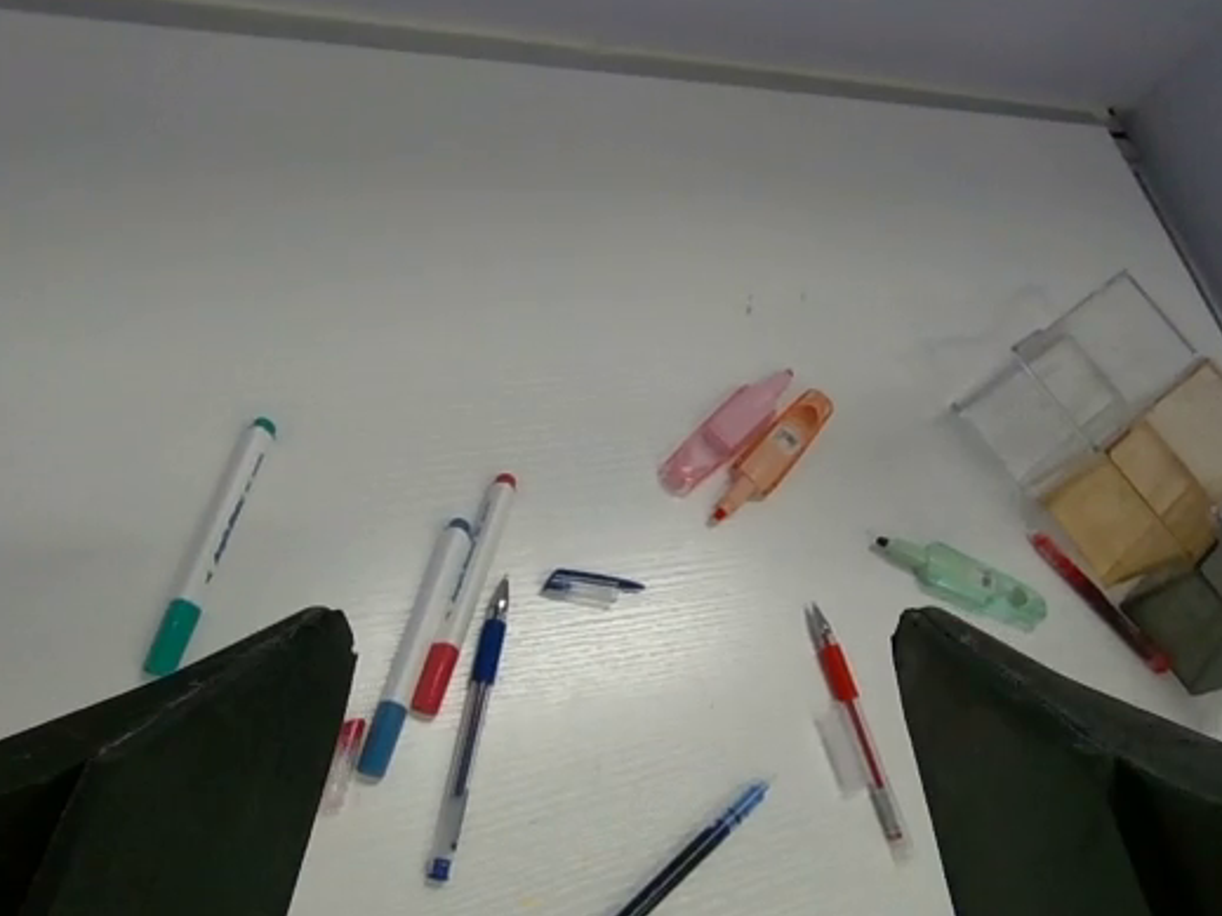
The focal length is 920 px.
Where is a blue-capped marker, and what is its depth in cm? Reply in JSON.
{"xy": [443, 571], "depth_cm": 42.3}
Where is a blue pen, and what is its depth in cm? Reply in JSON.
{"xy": [714, 834], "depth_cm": 41.7}
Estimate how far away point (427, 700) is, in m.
0.396
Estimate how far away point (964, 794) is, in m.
0.120
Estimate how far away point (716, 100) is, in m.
0.643
